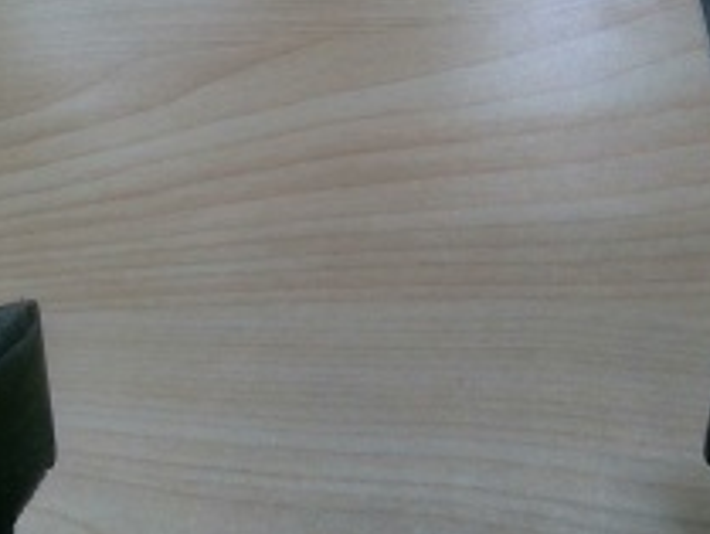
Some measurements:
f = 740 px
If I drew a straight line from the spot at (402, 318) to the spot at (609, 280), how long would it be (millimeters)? 37 millimeters
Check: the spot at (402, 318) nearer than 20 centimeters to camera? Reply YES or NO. YES
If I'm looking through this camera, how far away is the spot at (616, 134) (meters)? 0.156 meters
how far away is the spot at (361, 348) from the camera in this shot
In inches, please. 5.3 inches
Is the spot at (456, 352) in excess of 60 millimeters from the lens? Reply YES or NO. YES
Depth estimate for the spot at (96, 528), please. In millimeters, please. 122 millimeters
